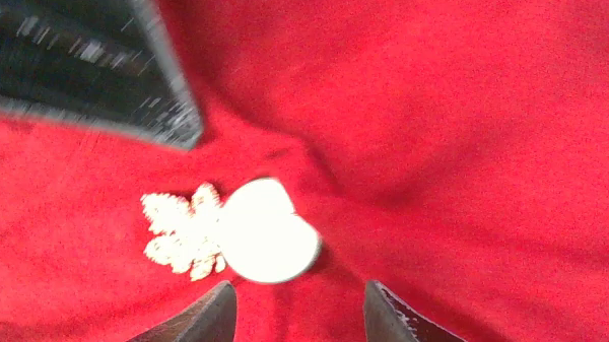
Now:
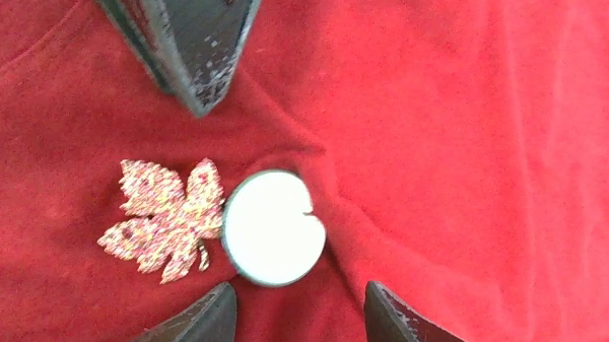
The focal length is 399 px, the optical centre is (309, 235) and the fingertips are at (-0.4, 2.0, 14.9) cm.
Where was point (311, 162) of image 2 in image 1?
[292, 164]
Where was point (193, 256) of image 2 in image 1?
[211, 259]
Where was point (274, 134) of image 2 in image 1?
[255, 146]
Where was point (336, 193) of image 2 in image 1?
[321, 188]
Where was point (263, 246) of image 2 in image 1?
[255, 247]
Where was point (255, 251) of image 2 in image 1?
[249, 254]
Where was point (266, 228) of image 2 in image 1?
[255, 232]
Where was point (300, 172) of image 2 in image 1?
[283, 175]
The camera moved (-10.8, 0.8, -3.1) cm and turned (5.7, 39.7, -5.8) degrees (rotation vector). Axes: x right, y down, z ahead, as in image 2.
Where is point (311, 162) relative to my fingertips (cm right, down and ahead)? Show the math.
Same point in image 1: (292, 164)
Lens distortion: small
Without the rotation = (292, 164) rotated by (-5.7, -39.7, 5.8) degrees = (-39, 170)
Shift in x = -39 - 311 = -350 px
Pixels from centre = -39 - 309 = -348 px
Depth = (focal length * move right - pixels from centre * move ahead) / shift = (399 * (-10.8) - (-348) * (-3.1)) / (-350) = (-4309.2 - 1078.8) / (-350) = -5388 / (-350) = 15.4 cm
Right of the camera = (x - centre x) * depth / focal length = (311 - 309) * 15.4 / 399 = 0.1 cm
Down from the camera = (y - centre y) * depth / focal length = (162 - 235) * 15.4 / 399 = -2.8 cm
From the fingertips = (right, down, depth) - fingertips = (0.1, -2.8, 15.4) - (-0.4, 2.0, 14.9) = (0.5, -4.8, 0.5) cm
Is that point where the fingertips would close? no
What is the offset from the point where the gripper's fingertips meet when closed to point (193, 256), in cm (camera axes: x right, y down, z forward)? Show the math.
Same point in image 1: (211, 259)
Lens distortion: small
Without the rotation = (211, 259) rotated by (-5.7, -39.7, 5.8) degrees = (-243, 292)
Shift in x = -243 - 193 = -436 px
Pixels from centre = -243 - 309 = -552 px
Depth = (focal length * move right - pixels from centre * move ahead) / shift = (399 * (-10.8) - (-552) * (-3.1)) / (-436) = (-4309.2 - 1711.2) / (-436) = -6020.4 / (-436) = 13.8 cm
Right of the camera = (x - centre x) * depth / focal length = (193 - 309) * 13.8 / 399 = -4.0 cm
Down from the camera = (y - centre y) * depth / focal length = (256 - 235) * 13.8 / 399 = 0.7 cm
From the fingertips = (right, down, depth) - fingertips = (-4.0, 0.7, 13.8) - (-0.4, 2.0, 14.9) = (-3.6, -1.3, -1.1) cm
Is that point where the fingertips would close? maybe
